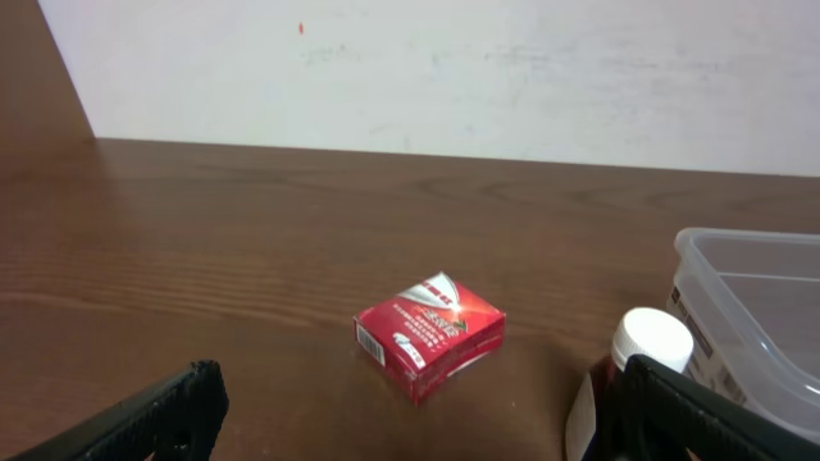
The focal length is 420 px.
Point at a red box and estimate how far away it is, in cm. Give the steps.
Location: (428, 332)
Edge pixels: (380, 364), (476, 297)
Apparent size = sqrt((476 - 380)^2 + (364 - 297)^2) = 117 px
Actual size ≈ 8.5 cm
Depth = focal length * actual size / apparent size = 420 * 8.5 / 117 = 30.5 cm
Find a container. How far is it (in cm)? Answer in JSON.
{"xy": [761, 302], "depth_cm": 32.2}
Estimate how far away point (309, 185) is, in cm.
54.0
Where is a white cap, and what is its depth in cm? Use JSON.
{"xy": [654, 334], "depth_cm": 18.4}
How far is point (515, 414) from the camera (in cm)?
27.0
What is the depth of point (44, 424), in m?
0.257
